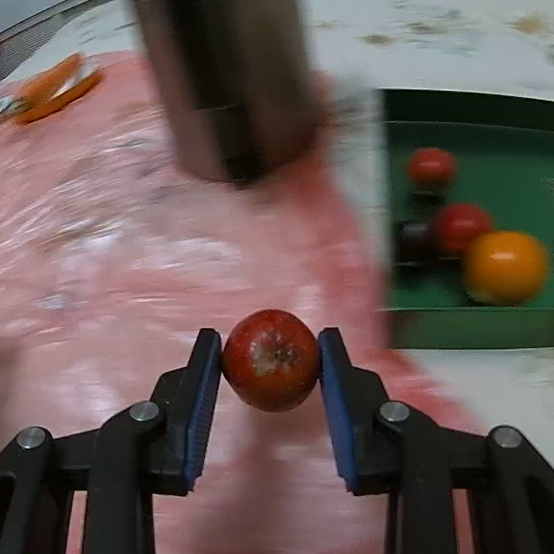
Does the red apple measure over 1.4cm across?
yes
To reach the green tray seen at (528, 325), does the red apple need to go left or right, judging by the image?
right
